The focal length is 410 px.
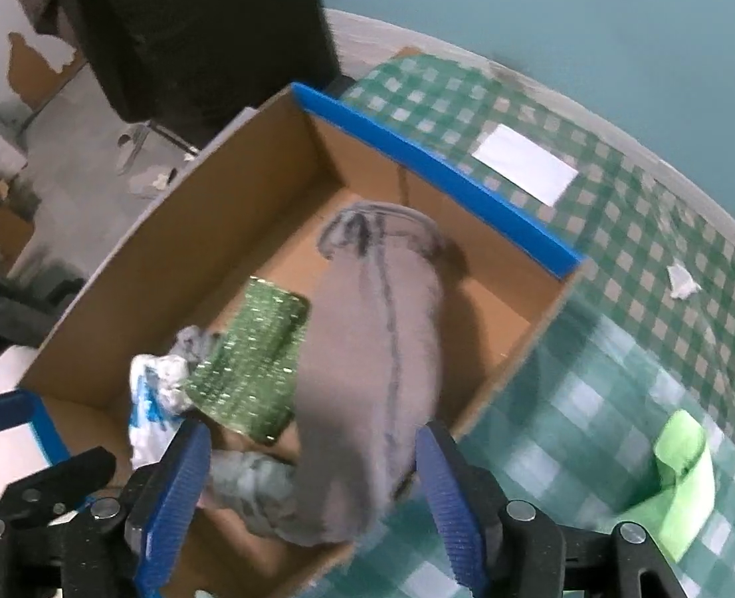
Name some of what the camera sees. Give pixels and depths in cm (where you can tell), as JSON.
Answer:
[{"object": "green strip", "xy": [679, 486]}, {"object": "box", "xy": [223, 207], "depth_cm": 29.3}]

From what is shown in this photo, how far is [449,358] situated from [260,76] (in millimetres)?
960

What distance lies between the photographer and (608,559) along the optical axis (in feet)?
0.212

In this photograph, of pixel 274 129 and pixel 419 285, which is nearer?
pixel 419 285

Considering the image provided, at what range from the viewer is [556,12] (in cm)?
56.6

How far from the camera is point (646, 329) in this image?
1.987 ft

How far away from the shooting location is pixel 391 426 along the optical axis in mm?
166

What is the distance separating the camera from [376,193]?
32.2 cm

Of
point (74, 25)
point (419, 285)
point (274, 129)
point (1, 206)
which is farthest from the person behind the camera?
point (1, 206)

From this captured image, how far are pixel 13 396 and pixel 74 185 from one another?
5.945 feet

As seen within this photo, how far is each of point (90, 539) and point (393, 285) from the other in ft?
0.645

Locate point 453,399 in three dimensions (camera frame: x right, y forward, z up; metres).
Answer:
(0.063, 0.284, -0.071)

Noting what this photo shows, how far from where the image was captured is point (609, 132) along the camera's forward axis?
702 millimetres

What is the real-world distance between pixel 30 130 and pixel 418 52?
2388 millimetres

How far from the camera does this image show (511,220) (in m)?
0.214

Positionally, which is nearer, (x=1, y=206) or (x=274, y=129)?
(x=274, y=129)

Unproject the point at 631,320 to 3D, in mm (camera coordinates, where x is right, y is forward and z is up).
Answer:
(468, 613, -29)

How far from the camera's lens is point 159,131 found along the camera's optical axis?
1.434 m
